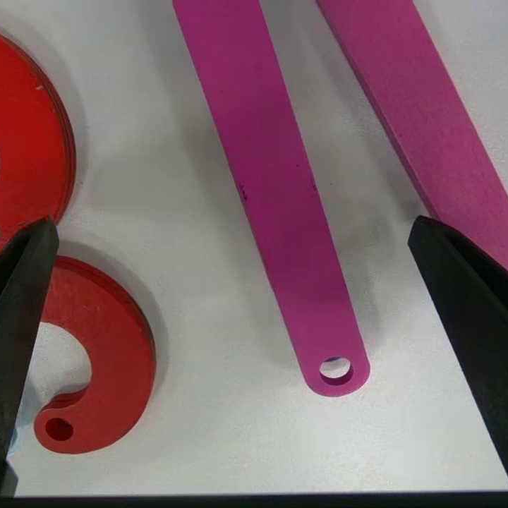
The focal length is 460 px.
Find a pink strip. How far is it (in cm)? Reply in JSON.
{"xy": [223, 25], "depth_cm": 11.0}
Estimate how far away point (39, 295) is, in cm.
10.8
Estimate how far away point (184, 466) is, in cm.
16.4
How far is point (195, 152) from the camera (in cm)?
13.0
